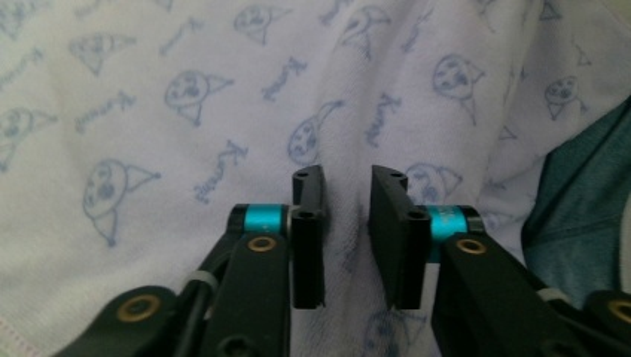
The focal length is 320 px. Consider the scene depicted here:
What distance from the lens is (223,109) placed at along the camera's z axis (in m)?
0.16

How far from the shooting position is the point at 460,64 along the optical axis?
15.3cm

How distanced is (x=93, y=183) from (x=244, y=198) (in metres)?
0.07

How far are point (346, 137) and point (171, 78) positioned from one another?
0.10 metres

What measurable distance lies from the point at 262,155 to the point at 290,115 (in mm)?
26

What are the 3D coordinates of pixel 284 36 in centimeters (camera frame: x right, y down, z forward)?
(-1.7, -7.9, 17.9)

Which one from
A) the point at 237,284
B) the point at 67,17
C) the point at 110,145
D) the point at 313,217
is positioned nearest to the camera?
the point at 237,284

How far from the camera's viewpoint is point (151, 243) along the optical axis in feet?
0.45

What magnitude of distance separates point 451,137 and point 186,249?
12.1 cm

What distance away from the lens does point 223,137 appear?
158 millimetres

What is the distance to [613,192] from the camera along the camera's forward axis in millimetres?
207

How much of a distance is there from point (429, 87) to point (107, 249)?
6.33 inches

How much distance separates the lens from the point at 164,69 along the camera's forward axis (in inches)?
6.78

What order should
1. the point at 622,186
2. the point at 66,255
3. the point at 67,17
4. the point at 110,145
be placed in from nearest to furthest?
the point at 66,255 → the point at 110,145 → the point at 67,17 → the point at 622,186

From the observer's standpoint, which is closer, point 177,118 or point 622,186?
point 177,118

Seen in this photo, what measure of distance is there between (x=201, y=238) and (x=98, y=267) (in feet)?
0.14

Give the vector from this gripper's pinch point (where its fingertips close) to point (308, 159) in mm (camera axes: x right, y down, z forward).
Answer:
(-13, -16, 35)

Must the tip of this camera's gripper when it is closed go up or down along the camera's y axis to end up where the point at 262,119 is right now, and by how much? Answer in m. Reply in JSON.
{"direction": "up", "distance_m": 0.037}

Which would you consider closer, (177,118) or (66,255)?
(66,255)

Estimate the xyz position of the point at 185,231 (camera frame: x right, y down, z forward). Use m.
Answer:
(-0.056, 0.022, 0.137)

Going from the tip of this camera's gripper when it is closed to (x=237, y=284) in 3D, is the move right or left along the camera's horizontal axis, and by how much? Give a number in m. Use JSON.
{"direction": "left", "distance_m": 0.024}

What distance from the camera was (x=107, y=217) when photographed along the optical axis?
0.14 metres

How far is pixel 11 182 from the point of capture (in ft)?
0.49

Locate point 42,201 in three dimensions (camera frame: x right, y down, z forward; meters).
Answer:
(-0.125, 0.010, 0.146)

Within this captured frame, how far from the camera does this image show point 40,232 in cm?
13.9

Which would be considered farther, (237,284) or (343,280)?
(343,280)

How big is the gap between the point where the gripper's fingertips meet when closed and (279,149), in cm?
5.3
